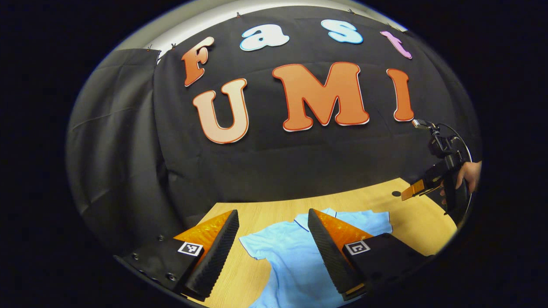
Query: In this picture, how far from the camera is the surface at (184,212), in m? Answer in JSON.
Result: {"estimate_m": 0.674}
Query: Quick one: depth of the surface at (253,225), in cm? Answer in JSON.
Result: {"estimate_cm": 54.2}
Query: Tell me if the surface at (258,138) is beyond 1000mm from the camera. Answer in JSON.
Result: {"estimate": false}
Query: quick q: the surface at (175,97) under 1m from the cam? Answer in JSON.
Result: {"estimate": true}
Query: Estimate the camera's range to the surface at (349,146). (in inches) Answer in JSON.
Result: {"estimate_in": 21.6}
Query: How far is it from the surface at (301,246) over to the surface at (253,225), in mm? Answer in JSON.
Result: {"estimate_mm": 256}
